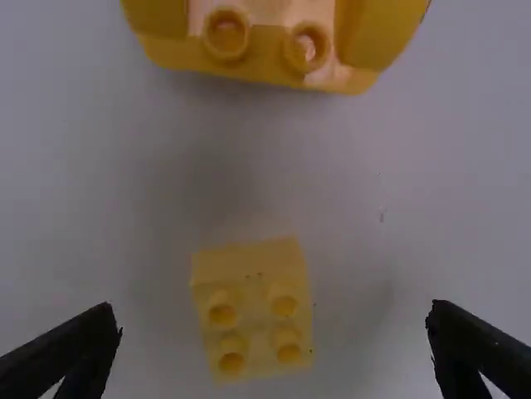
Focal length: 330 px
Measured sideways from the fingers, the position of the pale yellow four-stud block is 0.005 metres to the left.
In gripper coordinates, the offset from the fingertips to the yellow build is 0.002 metres to the right, 0.071 metres up and 0.007 metres forward.
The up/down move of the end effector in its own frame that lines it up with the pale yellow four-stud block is 0.007 metres up.
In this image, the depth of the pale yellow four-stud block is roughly 0.088 metres.
